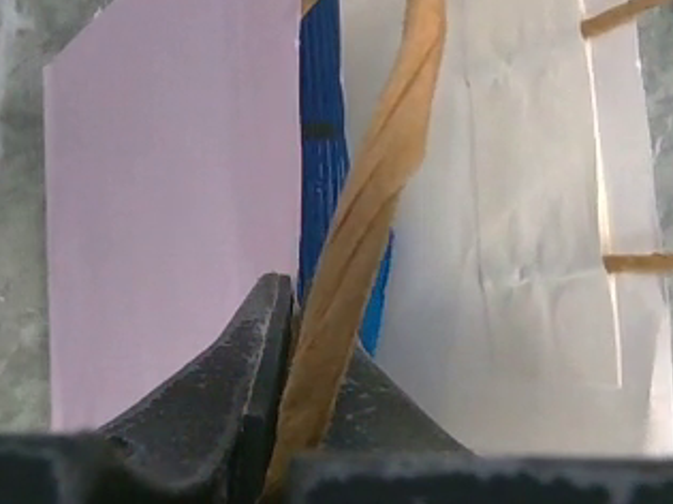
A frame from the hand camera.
Could you estimate how far point <436, 473> is from the camera in inches? Digits only.
Answer:
1.5
From the camera's point of view, which is nearer: point <30, 359> or point <665, 146>?
Answer:
point <30, 359>
Range to point <665, 48> in inches? Digits only.
Answer:
18.4
